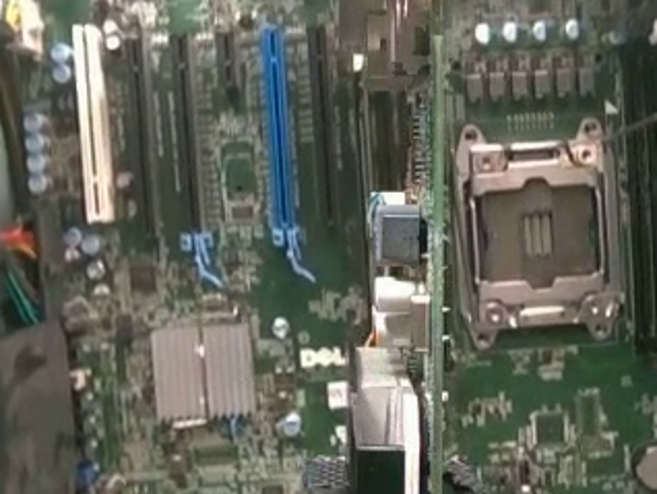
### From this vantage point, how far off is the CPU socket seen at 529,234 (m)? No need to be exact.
Roughly 0.37 meters.

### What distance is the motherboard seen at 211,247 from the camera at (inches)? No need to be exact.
Looks like 15 inches.

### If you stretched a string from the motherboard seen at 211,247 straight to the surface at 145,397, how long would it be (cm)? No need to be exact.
Somewhere around 8 centimeters.

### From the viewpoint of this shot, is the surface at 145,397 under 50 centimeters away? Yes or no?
yes

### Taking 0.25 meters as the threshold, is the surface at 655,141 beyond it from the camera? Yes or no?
yes

